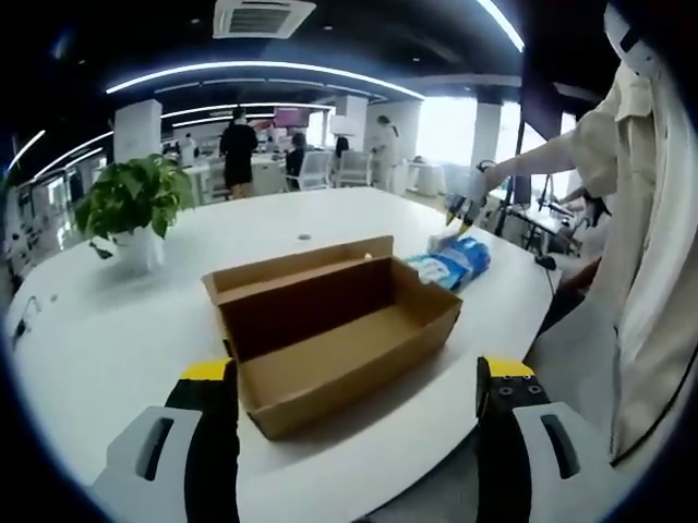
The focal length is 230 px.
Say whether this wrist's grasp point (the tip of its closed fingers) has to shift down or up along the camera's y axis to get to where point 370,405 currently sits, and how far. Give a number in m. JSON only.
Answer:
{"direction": "down", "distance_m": 0.126}

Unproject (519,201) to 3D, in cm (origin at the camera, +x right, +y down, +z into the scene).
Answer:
(78.7, -28.5, 89.4)

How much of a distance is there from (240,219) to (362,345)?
0.673 meters

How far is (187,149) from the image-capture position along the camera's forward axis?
12.097 ft

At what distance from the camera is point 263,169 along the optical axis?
2.724m

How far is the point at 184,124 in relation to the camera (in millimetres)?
4057

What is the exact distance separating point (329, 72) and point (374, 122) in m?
2.453

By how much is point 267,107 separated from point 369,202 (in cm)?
613.4

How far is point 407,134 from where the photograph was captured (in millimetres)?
5178

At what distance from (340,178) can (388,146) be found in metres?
0.975

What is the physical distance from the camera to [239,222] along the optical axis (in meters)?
0.726

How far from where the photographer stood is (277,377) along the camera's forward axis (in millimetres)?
259

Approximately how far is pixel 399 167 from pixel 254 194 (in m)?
2.538

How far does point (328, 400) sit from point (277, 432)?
6.8 cm

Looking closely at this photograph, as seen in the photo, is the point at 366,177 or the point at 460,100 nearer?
the point at 366,177

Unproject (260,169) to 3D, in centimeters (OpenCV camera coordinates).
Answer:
(-129.2, -119.6, 269.6)

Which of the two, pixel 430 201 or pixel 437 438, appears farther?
pixel 430 201

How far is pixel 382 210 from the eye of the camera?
3.113ft

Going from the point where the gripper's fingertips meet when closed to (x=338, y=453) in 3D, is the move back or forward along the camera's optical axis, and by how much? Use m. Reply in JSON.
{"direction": "forward", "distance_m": 0.055}

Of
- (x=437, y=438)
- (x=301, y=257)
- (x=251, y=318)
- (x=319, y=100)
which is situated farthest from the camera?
(x=319, y=100)

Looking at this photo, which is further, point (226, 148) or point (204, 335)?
point (226, 148)

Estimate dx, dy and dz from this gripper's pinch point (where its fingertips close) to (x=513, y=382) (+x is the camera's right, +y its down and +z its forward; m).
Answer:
(0.068, 0.002, -0.054)

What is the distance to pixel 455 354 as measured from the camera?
0.315 metres

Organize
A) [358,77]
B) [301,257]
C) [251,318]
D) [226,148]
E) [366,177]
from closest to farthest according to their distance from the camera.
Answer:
[251,318] < [301,257] < [226,148] < [366,177] < [358,77]

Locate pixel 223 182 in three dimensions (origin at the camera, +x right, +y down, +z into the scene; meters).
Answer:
(-1.776, -1.019, 2.548)

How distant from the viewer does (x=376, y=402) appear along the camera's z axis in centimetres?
24.3

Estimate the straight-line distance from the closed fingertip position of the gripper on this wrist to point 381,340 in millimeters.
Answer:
226
